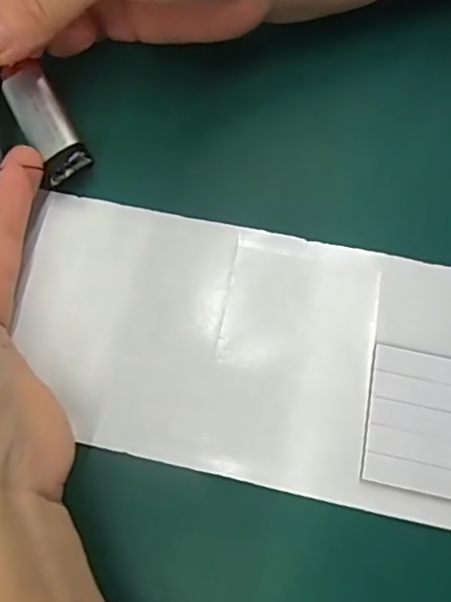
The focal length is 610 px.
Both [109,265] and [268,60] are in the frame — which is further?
[268,60]

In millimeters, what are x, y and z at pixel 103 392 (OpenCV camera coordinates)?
(-39, 28, 196)

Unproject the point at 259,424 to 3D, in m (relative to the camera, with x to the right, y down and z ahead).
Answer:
(0.010, 0.037, 0.198)

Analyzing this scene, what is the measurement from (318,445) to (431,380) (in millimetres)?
41

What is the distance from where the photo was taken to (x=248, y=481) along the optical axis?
0.193 meters

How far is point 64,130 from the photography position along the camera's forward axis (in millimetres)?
204

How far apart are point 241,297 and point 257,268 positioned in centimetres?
1.1

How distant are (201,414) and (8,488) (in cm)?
7.1

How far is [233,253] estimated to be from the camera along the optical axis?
0.692 feet

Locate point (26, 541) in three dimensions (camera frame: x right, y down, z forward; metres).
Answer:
(-0.044, 0.051, 0.139)

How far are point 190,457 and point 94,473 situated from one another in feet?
0.096

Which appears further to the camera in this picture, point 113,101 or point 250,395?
point 113,101

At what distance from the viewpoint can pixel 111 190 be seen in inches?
8.62

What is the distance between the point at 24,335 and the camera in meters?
0.198

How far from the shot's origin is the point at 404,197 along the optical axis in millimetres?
232

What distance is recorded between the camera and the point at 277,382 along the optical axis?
0.663ft

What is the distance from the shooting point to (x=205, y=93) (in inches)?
8.99

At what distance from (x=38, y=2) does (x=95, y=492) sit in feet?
0.489

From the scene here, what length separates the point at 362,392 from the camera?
200 millimetres

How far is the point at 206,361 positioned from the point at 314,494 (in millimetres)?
50
